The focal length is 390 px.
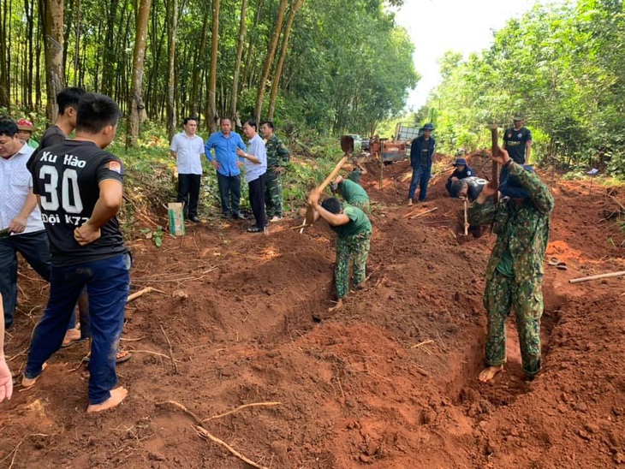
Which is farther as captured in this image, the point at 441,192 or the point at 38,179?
the point at 441,192

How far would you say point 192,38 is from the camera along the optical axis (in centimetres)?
1396

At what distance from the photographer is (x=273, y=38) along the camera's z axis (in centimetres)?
1109

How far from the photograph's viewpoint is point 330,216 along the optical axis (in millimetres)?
4332

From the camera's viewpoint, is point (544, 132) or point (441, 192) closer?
point (441, 192)

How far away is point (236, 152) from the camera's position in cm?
653

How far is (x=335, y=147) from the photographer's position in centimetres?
1984

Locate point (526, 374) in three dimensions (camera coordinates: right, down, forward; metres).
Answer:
(1.90, 1.25, 3.45)

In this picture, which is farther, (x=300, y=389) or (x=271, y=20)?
(x=271, y=20)

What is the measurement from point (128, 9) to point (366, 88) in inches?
920

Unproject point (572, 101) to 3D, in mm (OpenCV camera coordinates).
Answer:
(8978, -4600, 13359)

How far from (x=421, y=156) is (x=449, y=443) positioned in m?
7.37

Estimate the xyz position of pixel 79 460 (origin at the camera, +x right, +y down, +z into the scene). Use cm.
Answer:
(-126, 121, 208)

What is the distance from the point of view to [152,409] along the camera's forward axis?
97.7 inches

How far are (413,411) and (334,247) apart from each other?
13.5 ft

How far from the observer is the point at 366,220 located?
4762 millimetres

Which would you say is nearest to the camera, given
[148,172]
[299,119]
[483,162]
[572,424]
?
[572,424]

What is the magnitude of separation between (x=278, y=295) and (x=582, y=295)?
12.3 feet

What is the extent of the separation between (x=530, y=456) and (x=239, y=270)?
3.75m

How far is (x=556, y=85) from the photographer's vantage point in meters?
14.1

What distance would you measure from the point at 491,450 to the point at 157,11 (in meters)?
14.5

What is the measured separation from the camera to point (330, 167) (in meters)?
14.0

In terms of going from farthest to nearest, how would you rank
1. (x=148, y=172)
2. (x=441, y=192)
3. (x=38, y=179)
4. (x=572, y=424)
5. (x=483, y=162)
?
(x=483, y=162), (x=441, y=192), (x=148, y=172), (x=572, y=424), (x=38, y=179)
